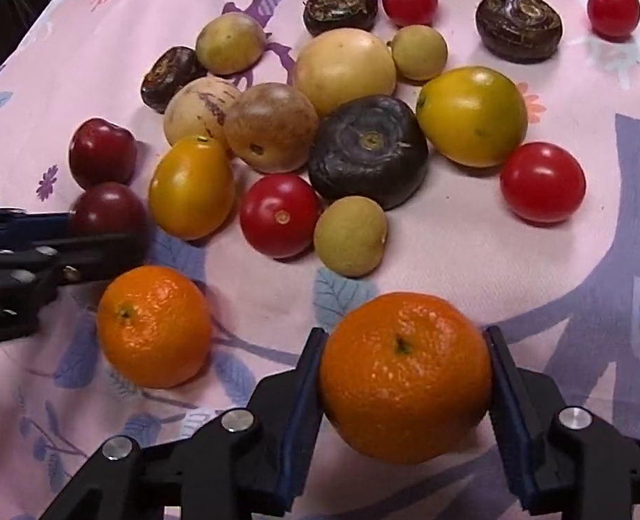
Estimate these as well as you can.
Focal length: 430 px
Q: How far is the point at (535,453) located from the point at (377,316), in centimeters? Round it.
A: about 5 centimeters
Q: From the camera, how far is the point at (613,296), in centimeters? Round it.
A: about 12 centimeters
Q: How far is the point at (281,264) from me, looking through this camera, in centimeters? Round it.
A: about 17 centimeters
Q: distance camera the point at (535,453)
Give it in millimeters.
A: about 65 millimeters
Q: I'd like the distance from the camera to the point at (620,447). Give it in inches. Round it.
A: about 2 inches
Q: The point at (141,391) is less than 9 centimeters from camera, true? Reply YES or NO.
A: NO
